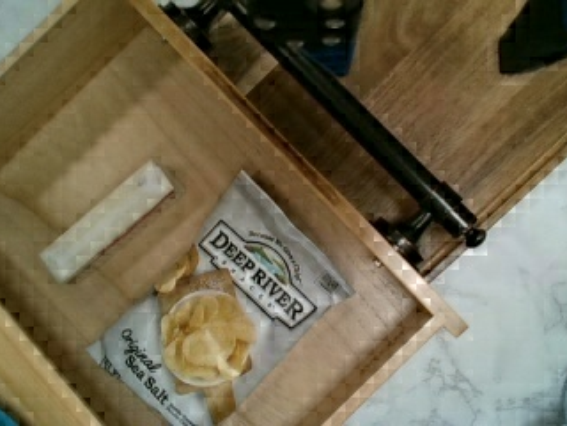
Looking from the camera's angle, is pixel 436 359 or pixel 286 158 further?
pixel 436 359

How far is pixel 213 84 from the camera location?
14.73 inches

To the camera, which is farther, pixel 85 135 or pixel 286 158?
pixel 85 135

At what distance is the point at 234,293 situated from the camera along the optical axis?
0.414 metres

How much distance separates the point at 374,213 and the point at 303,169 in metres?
0.108

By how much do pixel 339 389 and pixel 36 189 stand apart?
0.303 m

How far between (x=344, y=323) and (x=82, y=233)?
216 millimetres

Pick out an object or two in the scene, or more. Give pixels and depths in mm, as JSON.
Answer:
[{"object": "darker wooden tray", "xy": [466, 114], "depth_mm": 447}, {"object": "chip bag", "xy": [222, 304], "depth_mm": 411}, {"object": "small pale block", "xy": [107, 219], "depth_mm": 429}, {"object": "black bar handle", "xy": [360, 134], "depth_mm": 389}]

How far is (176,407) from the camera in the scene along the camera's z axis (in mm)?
405

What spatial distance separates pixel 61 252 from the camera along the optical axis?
434 mm

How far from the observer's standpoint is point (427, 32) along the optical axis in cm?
45.6

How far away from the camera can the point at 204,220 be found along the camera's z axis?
45.7cm

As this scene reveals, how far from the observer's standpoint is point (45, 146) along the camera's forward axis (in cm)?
48.3

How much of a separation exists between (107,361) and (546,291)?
1.152 feet

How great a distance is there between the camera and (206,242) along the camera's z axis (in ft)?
1.397

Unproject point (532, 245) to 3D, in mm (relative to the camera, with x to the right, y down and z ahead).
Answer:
(205, 27, 441)

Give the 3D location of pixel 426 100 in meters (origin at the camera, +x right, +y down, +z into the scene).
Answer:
(0.120, -0.095, 0.453)
